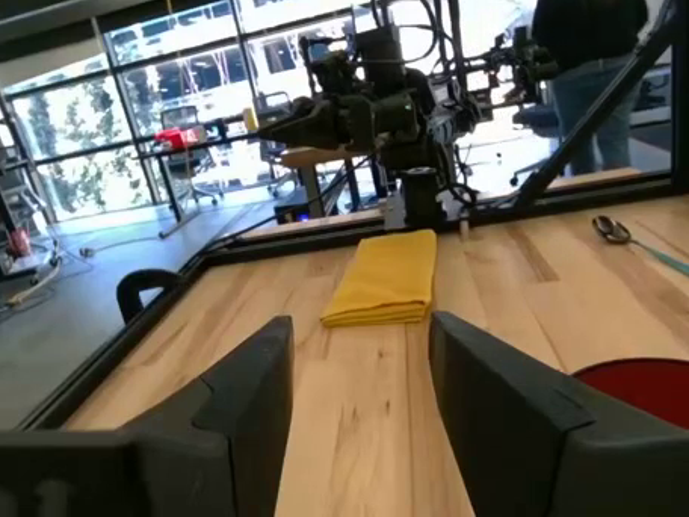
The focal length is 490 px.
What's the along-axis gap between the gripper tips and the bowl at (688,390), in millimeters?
~120 mm
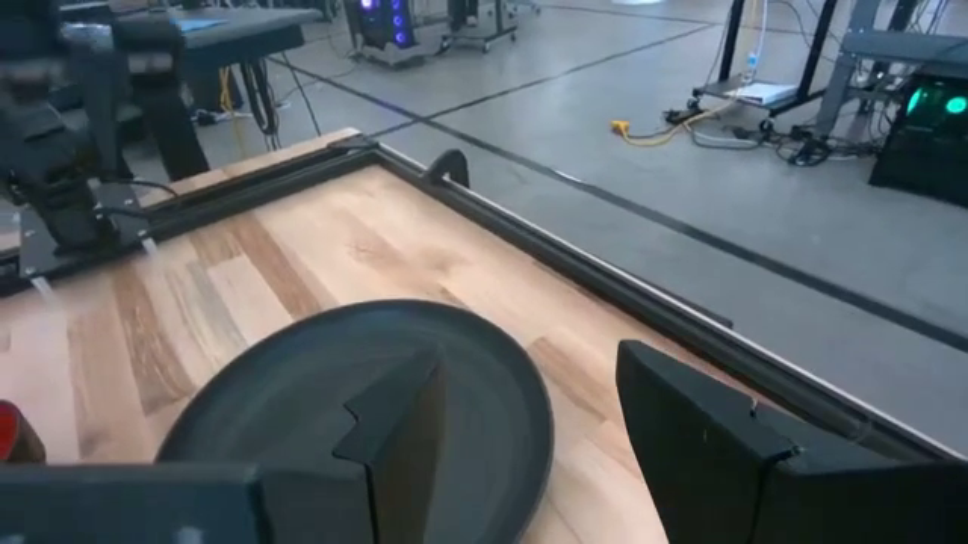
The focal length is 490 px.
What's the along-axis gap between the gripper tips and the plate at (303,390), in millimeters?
~222 mm
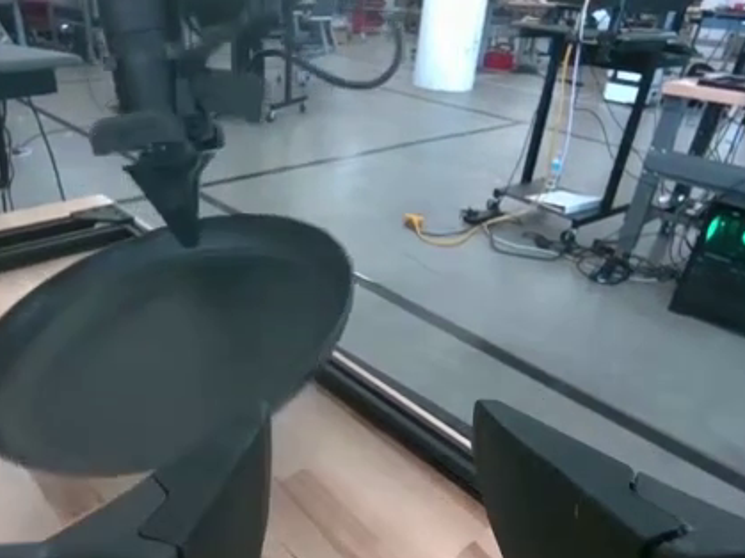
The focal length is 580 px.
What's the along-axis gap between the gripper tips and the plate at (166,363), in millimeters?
~256 mm
